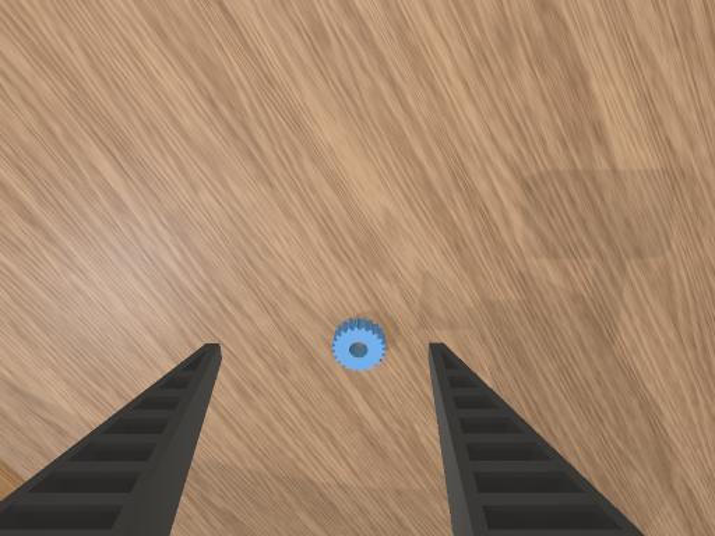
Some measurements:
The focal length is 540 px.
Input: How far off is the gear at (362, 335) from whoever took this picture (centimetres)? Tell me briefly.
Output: 41.4 centimetres.
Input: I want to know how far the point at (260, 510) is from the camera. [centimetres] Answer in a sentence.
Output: The camera is 53.6 centimetres from the point at (260, 510).
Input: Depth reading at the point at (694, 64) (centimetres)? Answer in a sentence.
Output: Its depth is about 32.6 centimetres.
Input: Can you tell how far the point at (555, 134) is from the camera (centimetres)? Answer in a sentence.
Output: I'd estimate 35.0 centimetres.
